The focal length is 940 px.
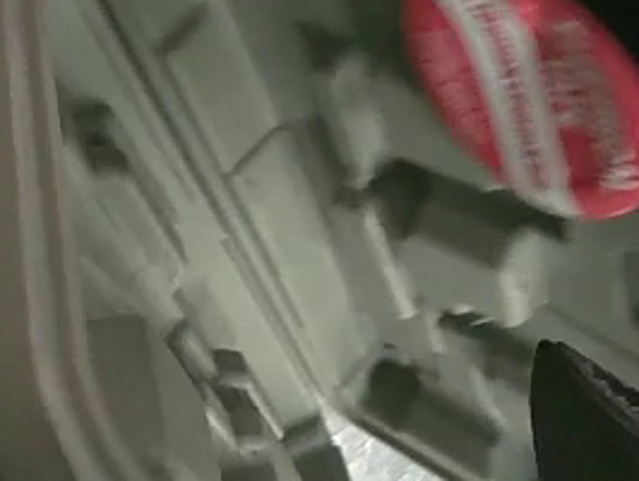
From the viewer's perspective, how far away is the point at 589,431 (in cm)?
11.9

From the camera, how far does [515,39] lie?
0.372 ft

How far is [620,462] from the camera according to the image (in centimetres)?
10.8

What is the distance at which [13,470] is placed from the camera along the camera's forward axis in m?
0.073

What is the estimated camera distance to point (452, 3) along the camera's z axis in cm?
11.6

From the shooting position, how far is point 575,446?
12.5cm
